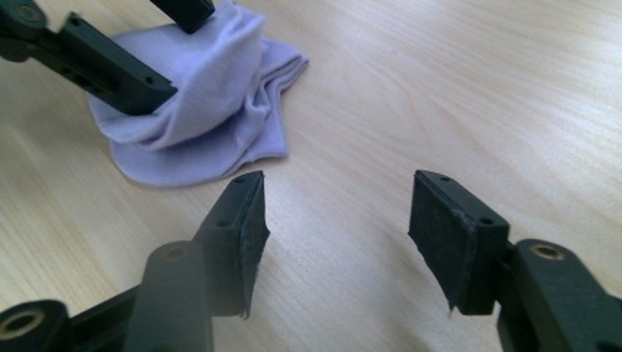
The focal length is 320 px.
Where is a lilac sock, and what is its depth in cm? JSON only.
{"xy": [241, 59], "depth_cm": 13.0}
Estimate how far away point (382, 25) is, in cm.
19.2
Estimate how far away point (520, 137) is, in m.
0.146
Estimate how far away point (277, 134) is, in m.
0.141
